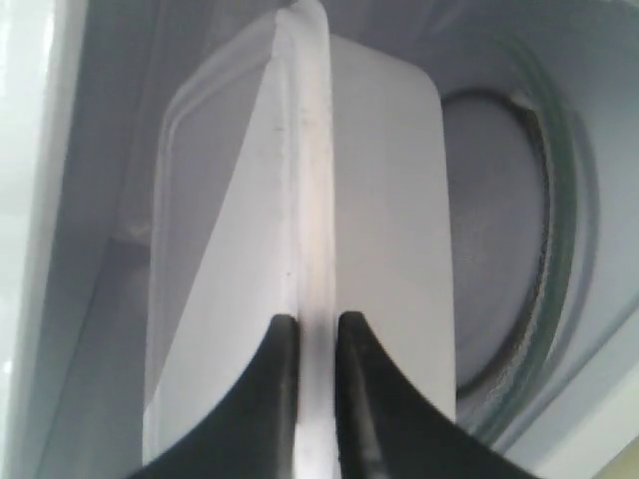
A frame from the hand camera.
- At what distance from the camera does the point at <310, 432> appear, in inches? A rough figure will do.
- 4in or so.
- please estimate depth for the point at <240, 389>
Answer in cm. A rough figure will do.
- Maybe 8cm.
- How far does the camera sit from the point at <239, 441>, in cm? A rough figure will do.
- Estimated at 7cm.
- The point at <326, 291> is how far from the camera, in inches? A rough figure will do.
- Estimated at 4in.
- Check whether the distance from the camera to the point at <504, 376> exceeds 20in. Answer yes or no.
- no
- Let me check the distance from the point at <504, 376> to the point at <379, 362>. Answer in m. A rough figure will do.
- Looks like 0.14m.
